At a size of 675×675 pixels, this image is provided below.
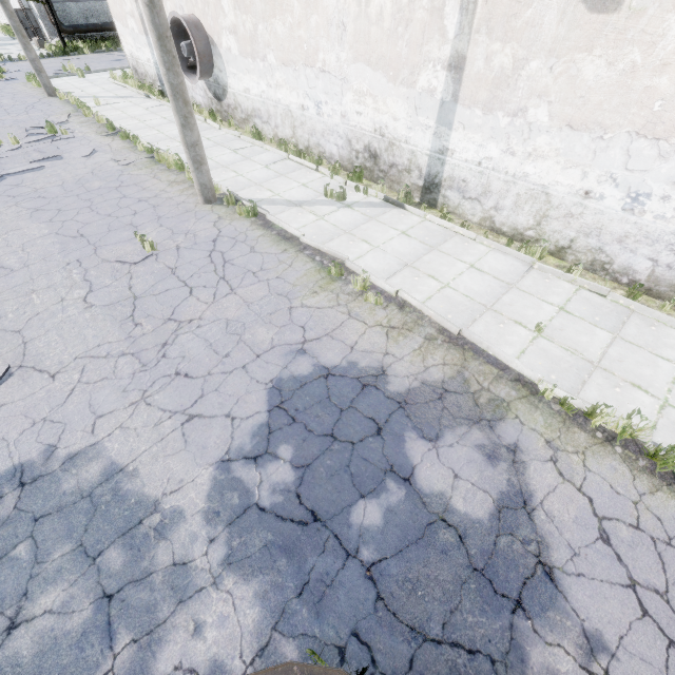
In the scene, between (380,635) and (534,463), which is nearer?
(380,635)

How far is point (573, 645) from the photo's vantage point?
3344 millimetres

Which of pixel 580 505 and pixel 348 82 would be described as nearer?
pixel 580 505

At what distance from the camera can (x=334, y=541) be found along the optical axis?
3.96 meters

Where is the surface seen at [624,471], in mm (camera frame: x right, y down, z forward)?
(3842, 1798, 4512)

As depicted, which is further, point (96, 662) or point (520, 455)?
point (520, 455)

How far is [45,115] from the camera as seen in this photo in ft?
51.7

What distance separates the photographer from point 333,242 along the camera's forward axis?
836cm

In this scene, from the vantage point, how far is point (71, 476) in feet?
14.7

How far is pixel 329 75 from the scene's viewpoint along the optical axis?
9859 mm

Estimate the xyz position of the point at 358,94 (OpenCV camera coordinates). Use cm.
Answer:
(58, -684, 950)

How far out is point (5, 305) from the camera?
6766 mm

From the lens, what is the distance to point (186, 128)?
27.3ft

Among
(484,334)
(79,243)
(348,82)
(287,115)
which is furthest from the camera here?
(287,115)

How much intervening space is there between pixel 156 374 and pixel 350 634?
4.50 meters

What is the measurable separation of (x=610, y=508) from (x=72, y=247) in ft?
37.6

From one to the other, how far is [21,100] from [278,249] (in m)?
20.5

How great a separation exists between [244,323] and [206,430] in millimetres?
2225

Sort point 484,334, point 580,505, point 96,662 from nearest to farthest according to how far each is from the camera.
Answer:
point 96,662 → point 580,505 → point 484,334

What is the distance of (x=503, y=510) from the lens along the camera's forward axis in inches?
165

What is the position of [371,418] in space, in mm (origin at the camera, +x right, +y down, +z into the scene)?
(513, 1208, 5055)

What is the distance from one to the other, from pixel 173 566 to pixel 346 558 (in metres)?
1.95

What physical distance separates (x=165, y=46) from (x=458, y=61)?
6.31 meters
